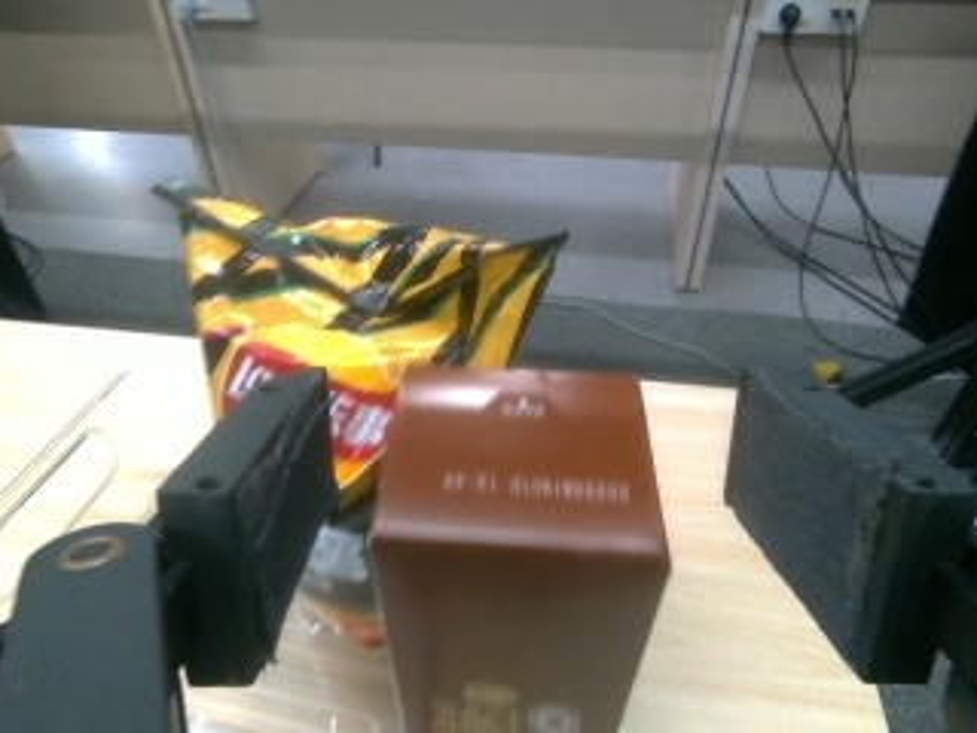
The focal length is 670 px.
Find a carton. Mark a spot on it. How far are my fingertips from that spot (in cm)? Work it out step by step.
Where the fingertips would meet: at (525, 407), depth ≈ 11.2 cm
Carton: at (520, 536), depth ≈ 11.4 cm
Forward = object depth − fingertip depth = 11.4 − 11.2 = 0.2 cm
Right of the fingertips ≈ -0.1 cm
Down from the fingertips ≈ 2.2 cm
Distance = √(forward² + right² + down²) = √(0.2² + (-0.1)² + 2.2²) = 2.2 cm
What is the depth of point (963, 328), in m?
1.107
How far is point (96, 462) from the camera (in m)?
0.389
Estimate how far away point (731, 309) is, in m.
1.539
